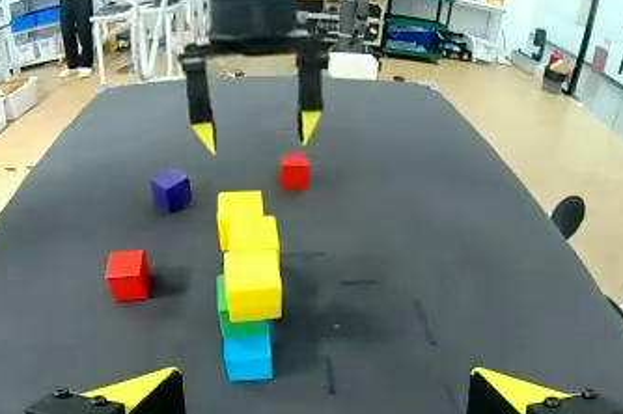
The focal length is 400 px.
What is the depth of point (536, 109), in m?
3.06
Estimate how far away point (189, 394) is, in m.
0.24
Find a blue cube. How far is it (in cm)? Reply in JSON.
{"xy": [247, 353], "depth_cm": 24.0}
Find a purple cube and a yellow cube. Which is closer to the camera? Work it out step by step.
Purple cube: at (172, 185), depth ≈ 36.7 cm
Yellow cube: at (250, 273), depth ≈ 21.3 cm
Compare the depths: 21.3 < 36.7
Answer: yellow cube
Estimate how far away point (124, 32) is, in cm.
301.5
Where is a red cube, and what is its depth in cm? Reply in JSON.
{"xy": [127, 273], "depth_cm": 27.5}
